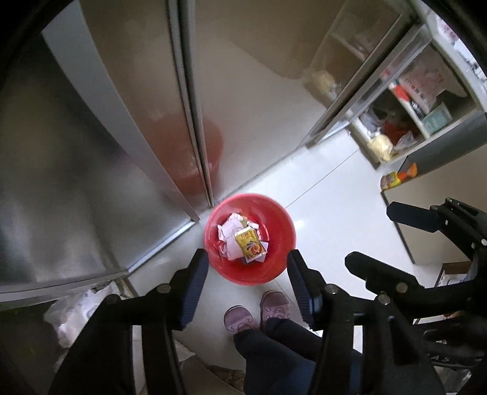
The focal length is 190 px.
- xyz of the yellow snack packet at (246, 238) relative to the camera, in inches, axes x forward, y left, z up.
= (20.0, 0.0, -3.8)
